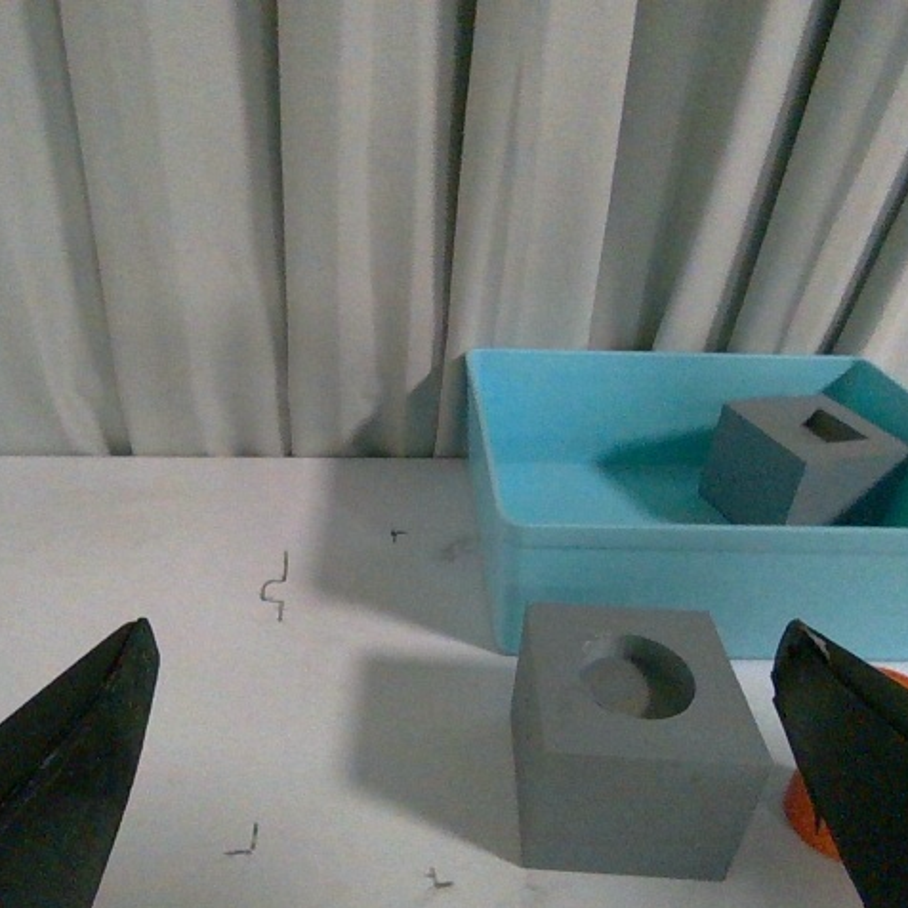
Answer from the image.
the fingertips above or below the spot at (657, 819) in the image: above
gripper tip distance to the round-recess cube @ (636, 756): 9.2 inches
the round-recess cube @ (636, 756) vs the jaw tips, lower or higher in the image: lower
